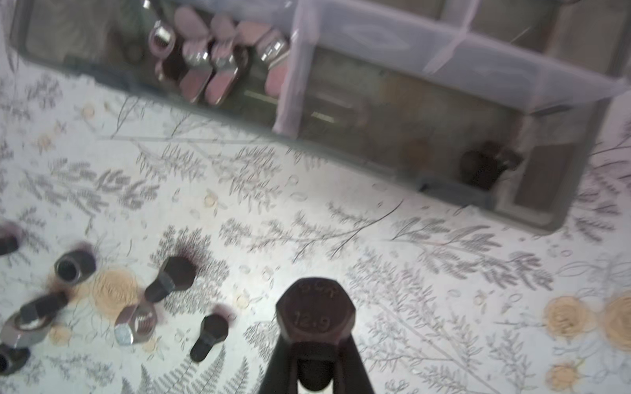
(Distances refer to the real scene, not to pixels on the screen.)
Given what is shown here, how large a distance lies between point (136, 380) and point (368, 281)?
19.3 centimetres

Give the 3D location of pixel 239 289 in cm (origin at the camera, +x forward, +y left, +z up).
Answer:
(19.5, 5.5, -6.3)

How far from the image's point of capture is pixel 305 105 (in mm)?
177

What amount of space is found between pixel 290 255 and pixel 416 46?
142mm

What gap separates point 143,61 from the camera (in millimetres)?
183

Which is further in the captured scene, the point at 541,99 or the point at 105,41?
the point at 105,41

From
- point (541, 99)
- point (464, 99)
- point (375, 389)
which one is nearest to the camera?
point (541, 99)

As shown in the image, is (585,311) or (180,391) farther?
(180,391)

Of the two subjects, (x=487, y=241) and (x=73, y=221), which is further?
(x=73, y=221)

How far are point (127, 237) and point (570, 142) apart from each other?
0.924 feet

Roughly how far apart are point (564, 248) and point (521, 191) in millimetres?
57

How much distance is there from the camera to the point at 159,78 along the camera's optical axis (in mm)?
157

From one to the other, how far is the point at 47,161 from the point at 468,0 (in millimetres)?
288

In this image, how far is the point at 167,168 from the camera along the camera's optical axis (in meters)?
0.191

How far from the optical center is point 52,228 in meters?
0.203

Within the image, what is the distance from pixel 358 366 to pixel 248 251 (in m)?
0.133

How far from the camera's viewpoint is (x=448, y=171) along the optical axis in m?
0.173

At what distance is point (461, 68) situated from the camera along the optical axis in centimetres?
13.9

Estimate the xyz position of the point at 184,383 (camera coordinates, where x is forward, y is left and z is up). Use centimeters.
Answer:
(20.6, 9.9, -13.2)

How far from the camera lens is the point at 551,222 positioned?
12.9 centimetres

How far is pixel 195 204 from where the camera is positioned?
7.55 inches

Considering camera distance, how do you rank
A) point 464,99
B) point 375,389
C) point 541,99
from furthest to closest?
point 375,389 → point 464,99 → point 541,99

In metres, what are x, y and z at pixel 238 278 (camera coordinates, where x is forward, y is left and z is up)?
(0.195, 0.056, -0.055)
